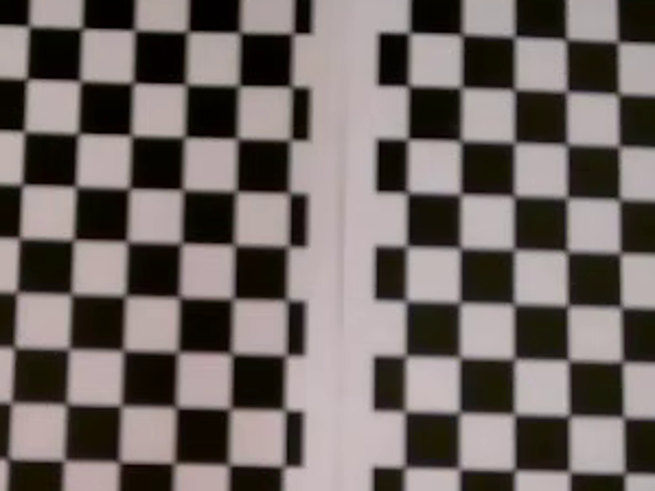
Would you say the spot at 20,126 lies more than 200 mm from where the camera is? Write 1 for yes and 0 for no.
0
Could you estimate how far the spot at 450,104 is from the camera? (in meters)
about 0.099 m
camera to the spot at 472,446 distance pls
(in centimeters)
about 9.6 cm
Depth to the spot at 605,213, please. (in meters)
about 0.102 m
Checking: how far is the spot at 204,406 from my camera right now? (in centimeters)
about 9.0 cm
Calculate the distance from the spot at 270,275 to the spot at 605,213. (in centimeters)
about 4.3 cm
